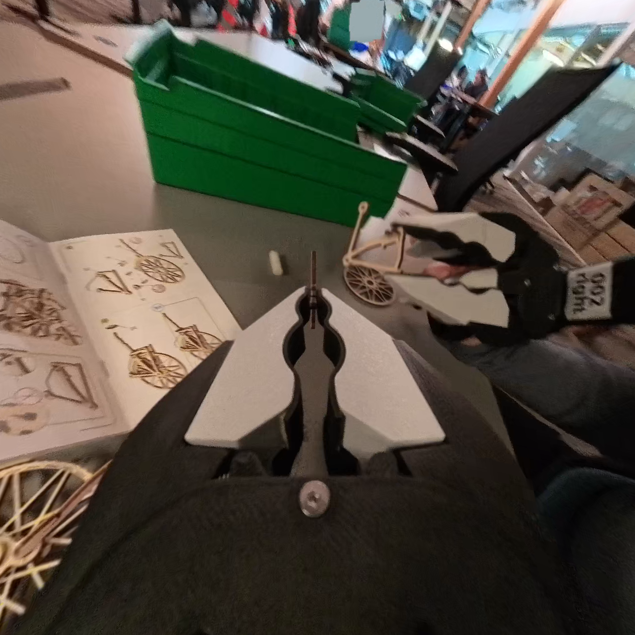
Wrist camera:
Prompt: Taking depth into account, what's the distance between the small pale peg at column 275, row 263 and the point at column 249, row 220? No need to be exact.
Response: 80 millimeters.

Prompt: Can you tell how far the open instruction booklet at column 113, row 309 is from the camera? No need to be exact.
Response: 185 millimeters.

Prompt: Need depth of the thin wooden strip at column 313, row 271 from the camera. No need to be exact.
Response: 162 millimeters.

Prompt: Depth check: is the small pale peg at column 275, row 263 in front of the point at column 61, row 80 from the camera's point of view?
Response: Yes.

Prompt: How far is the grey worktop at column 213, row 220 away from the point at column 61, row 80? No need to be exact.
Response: 321 millimeters.

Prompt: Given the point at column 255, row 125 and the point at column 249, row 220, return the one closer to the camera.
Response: The point at column 255, row 125.

